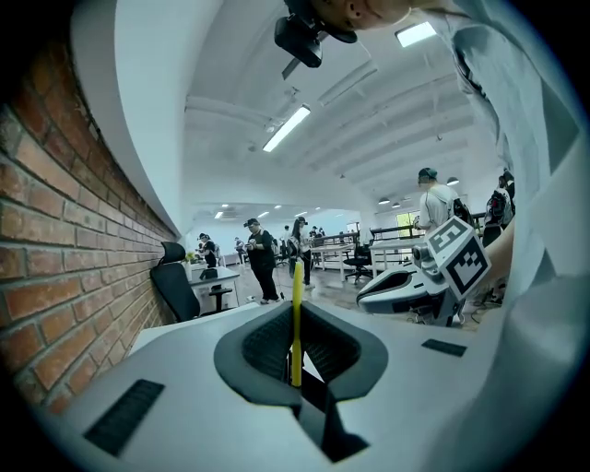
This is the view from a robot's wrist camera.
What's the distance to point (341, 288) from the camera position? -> 269 cm
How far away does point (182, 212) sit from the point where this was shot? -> 251 cm
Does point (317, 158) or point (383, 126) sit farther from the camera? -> point (317, 158)
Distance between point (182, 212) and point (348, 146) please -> 458 cm
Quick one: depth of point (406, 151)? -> 354 cm
